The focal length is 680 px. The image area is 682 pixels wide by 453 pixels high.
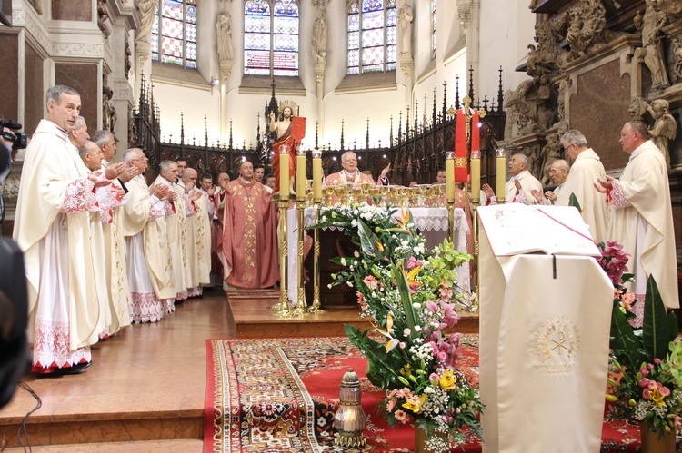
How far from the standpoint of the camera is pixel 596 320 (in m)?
3.00

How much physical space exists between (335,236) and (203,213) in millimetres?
3396

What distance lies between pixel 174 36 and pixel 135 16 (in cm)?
799

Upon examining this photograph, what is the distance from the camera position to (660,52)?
7.36 m

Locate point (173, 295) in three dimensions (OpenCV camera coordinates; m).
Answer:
(-1.81, 0.75, 7.36)

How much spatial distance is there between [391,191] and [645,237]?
7.51 feet

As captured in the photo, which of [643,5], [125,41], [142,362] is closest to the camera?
[142,362]

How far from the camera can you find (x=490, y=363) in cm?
319

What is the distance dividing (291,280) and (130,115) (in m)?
6.86

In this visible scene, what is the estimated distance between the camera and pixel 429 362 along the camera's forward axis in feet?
10.3

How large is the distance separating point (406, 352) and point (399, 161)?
1400 centimetres

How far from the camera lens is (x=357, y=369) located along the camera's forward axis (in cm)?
440

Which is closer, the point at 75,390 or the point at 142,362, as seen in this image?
the point at 75,390

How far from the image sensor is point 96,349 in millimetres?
5230

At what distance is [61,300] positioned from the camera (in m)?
4.28

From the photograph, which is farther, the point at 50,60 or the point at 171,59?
the point at 171,59

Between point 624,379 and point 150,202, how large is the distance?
4808mm

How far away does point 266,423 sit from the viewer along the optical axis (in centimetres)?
356

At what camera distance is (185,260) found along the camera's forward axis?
8492 mm

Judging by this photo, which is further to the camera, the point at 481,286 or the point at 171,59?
the point at 171,59

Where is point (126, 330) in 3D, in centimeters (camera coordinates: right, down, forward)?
(-195, 95, 620)

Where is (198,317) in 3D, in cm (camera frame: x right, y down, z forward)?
(-148, 94, 707)

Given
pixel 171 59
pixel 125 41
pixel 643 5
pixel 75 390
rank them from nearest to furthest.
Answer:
1. pixel 75 390
2. pixel 643 5
3. pixel 125 41
4. pixel 171 59
